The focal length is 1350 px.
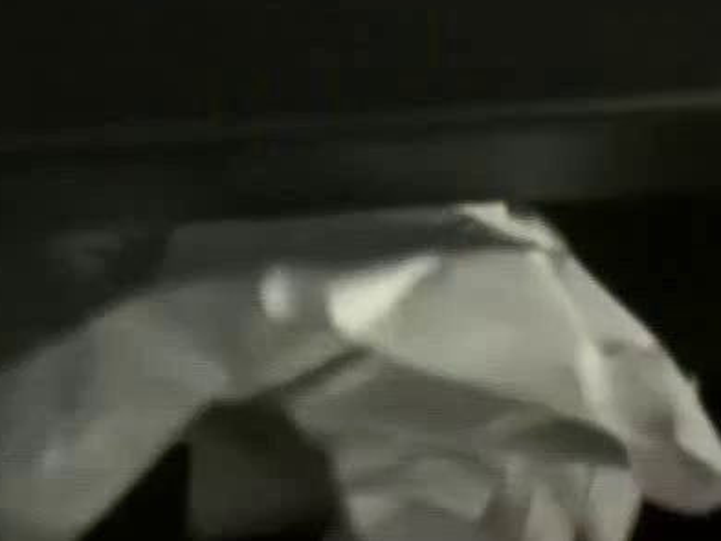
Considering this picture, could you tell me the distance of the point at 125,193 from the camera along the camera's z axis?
0.329 ft

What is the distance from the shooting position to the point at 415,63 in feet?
0.330

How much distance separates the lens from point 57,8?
0.097 metres

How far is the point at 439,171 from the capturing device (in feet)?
0.341

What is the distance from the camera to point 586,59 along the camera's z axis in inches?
4.05

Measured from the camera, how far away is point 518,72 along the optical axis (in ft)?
0.334

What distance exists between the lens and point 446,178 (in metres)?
0.105

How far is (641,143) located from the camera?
106 mm

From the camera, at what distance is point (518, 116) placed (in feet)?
0.334
